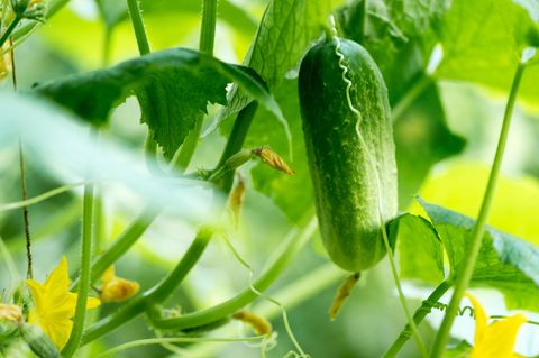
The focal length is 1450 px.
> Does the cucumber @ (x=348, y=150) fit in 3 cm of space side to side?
No
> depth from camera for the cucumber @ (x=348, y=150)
~67.3 cm
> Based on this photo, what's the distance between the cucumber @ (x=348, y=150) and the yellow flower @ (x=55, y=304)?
~15.2 cm
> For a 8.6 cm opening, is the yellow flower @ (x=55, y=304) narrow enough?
Yes
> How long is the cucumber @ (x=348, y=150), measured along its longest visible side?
~10.9 cm
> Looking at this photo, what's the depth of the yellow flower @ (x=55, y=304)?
~64.5 cm
